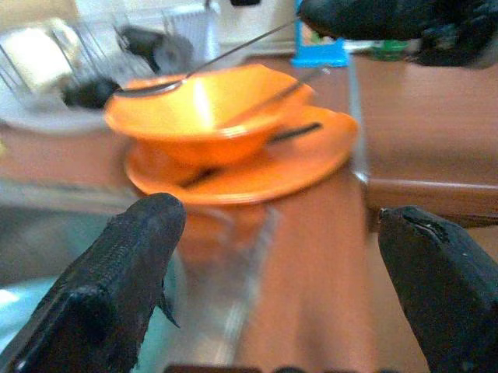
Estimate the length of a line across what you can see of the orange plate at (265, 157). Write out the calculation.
Physical span ≈ 20.2 cm
Edge pixels: (137, 186), (356, 137)
Span in pixels = √((356 − 137)² + (186 − 137)²) = 224 px
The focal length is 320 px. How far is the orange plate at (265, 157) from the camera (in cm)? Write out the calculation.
Depth = focal length × physical span / span in pixels = 320 × 20.2 / 224 = 28.9 cm
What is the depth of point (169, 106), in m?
0.340
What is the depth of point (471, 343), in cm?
6.1
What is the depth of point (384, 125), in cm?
35.8
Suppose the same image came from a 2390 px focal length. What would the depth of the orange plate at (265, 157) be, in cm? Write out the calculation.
Depth = focal length × physical span / span in pixels = 2390 × 20.2 / 224 = 215.5 cm
